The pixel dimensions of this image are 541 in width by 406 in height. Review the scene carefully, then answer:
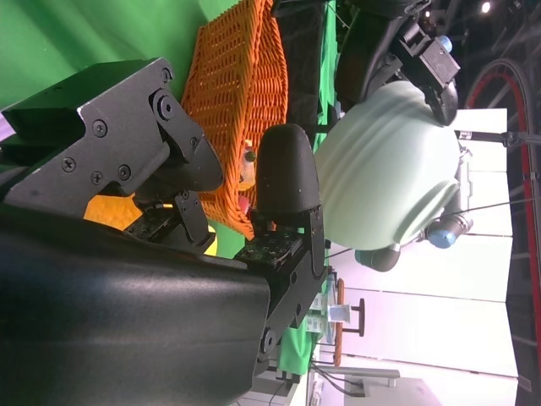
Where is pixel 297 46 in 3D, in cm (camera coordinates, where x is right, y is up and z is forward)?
(7.2, 47.4, 99.9)

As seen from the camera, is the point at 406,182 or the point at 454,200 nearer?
the point at 406,182

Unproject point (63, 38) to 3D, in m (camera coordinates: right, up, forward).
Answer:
(-0.136, 0.107, 0.212)

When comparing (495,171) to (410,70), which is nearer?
(410,70)

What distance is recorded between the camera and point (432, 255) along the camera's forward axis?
1.93m

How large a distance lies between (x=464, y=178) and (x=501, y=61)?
3.47 m

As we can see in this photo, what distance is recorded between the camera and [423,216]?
315mm

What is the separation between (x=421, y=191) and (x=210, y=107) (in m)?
0.21

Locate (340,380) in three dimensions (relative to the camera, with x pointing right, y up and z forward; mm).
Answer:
(275, -733, 1345)

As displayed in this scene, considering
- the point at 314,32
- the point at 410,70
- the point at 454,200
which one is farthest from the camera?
the point at 454,200

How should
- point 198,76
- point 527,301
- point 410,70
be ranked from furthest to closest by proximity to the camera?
point 527,301
point 198,76
point 410,70

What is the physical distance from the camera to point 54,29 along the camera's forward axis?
0.673 feet

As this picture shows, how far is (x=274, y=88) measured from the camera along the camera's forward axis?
475 millimetres

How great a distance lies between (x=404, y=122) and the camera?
0.29 m

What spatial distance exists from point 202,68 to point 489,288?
210.1 cm

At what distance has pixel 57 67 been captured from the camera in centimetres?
21.1

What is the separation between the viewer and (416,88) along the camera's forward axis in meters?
0.32

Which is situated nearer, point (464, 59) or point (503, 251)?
point (503, 251)

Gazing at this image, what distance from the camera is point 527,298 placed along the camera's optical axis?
11.946 feet

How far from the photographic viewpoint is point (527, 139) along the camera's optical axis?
83.7 centimetres

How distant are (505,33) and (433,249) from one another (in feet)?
12.16

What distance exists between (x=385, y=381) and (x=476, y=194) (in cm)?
122.7

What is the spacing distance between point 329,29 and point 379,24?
3.379ft
